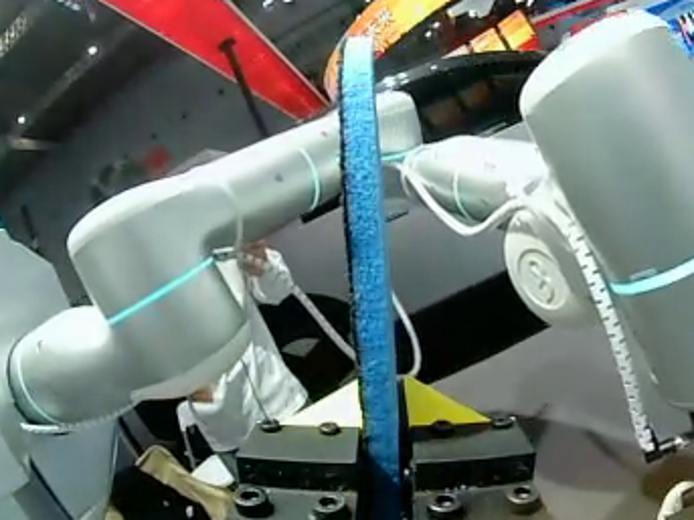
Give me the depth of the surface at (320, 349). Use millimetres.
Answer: The surface at (320, 349) has a depth from the camera of 2772 millimetres.
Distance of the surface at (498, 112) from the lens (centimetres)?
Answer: The camera is separated from the surface at (498, 112) by 249.9 centimetres.
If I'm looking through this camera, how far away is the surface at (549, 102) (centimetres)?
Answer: Measured from the camera, the surface at (549, 102) is 16.4 centimetres away.
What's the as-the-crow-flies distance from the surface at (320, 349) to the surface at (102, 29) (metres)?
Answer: The straight-line distance between the surface at (320, 349) and the surface at (102, 29) is 5.714 metres.
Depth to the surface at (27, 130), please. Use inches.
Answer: In this image, the depth of the surface at (27, 130) is roughly 227.4 inches.
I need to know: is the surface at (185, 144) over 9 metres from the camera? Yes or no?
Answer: No
